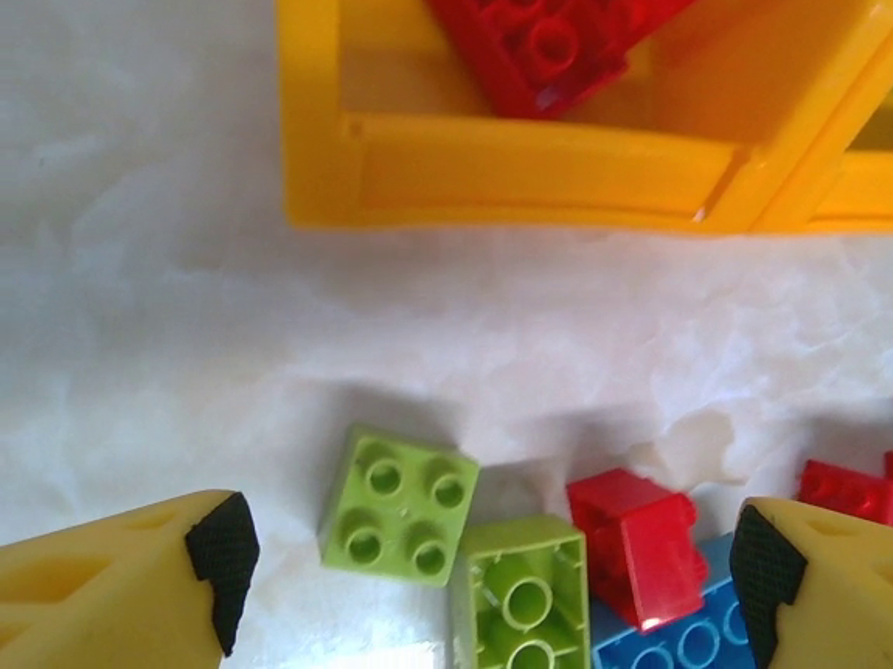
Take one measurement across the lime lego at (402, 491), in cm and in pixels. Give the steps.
Physical size ≈ 3.2 cm
Endpoints: (380, 576), (415, 442)
Apparent size = √((415 - 380)² + (576 - 442)²) = 138 px
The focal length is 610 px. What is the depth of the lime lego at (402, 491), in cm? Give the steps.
Depth = focal length × physical size / apparent size = 610 × 3.2 / 138 = 14.1 cm
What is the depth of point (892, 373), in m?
0.225
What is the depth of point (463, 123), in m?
0.127
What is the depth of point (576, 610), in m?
0.159
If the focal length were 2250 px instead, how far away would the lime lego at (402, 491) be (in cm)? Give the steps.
Depth = focal length × physical size / apparent size = 2250 × 3.2 / 138 = 52.2 cm
